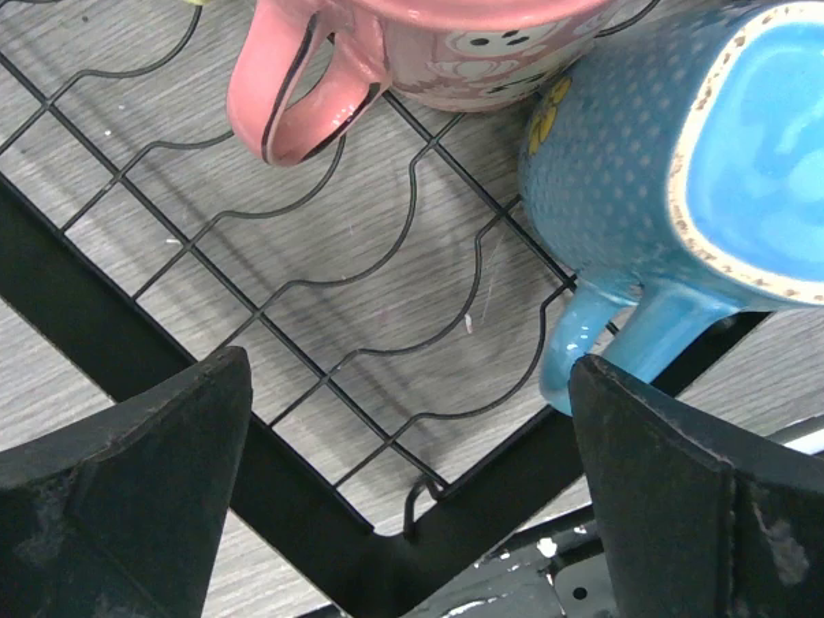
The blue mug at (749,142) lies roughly 0.089 metres from the fingertips.
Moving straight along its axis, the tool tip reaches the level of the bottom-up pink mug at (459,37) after 0.016 metres.
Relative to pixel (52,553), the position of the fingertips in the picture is higher.
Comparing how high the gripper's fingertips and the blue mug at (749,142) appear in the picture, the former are lower.
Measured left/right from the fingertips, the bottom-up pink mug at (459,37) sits 0.010 metres to the right.
